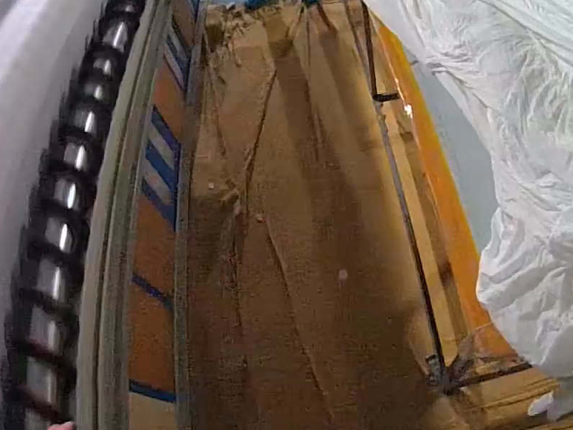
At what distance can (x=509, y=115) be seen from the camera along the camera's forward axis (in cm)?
69.0

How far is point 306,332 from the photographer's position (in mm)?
1585

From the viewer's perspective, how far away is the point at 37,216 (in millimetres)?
819

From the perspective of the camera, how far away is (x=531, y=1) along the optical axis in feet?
2.298

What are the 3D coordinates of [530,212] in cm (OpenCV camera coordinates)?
(36.7, 0.1, 59.3)

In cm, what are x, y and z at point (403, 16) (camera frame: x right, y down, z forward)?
(29.5, -50.8, 102.0)

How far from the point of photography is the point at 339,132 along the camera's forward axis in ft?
6.897

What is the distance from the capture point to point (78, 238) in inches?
33.67

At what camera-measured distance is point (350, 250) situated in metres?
1.714

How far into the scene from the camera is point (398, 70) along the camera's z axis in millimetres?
966

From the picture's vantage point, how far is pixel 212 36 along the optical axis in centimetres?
283.5

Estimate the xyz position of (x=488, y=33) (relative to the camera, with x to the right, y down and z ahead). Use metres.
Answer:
(0.405, -0.365, 0.768)
